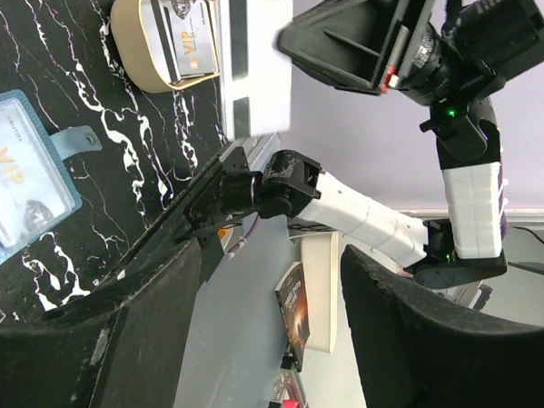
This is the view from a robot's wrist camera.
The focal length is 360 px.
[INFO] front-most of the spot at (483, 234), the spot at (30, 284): the spot at (30, 284)
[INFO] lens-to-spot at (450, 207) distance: 17 in
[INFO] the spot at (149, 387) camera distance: 4 in
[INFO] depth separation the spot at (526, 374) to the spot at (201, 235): 18 in
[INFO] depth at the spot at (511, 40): 11 in
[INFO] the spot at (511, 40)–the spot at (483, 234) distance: 9 in
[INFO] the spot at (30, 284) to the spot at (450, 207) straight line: 17 in
